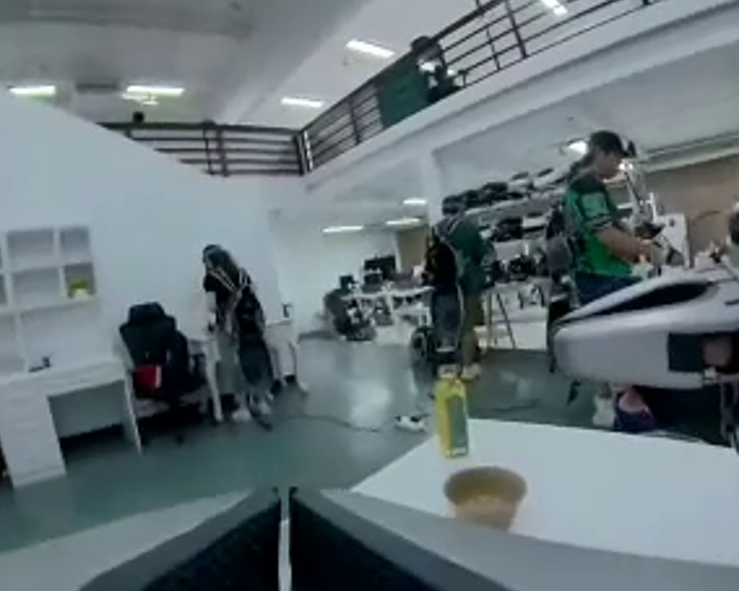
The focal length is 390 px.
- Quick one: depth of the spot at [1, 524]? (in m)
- 1.42m
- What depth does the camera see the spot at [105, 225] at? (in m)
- 2.85m
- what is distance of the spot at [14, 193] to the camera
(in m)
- 2.26m
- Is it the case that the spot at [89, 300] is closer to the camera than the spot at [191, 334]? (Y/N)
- Y
